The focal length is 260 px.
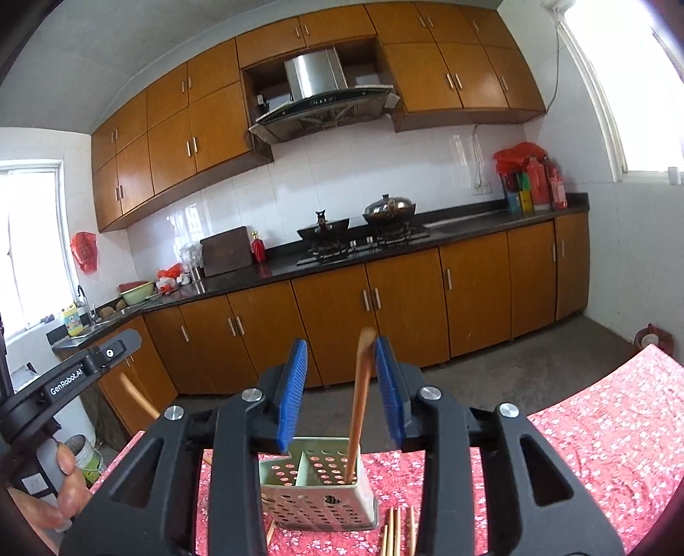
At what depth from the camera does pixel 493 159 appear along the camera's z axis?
1.648 metres

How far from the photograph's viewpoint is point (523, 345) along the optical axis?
134.0 cm

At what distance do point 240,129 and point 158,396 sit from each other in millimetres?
1861

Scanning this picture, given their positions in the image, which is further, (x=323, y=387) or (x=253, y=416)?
(x=323, y=387)

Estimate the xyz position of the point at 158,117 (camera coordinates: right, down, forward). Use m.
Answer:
(-1.344, -1.179, 1.314)

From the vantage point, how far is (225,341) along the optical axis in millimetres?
1449

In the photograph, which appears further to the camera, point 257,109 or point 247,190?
point 247,190

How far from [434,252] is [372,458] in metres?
1.096

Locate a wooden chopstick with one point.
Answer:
(358, 406)

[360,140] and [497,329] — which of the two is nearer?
[497,329]

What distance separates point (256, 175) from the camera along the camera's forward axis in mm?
1778

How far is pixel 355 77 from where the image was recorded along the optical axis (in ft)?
5.129

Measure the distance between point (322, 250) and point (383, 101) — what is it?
1.009m

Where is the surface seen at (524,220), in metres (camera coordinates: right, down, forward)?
(1.024, -0.322, 1.197)

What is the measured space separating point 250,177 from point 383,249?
1.174 metres

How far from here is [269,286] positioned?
1346 millimetres

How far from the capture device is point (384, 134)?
166.4 cm

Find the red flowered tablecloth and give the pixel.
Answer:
(599, 427)

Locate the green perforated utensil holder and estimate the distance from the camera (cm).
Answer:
[316,491], 18.1 cm

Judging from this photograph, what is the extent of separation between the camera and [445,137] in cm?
163.9
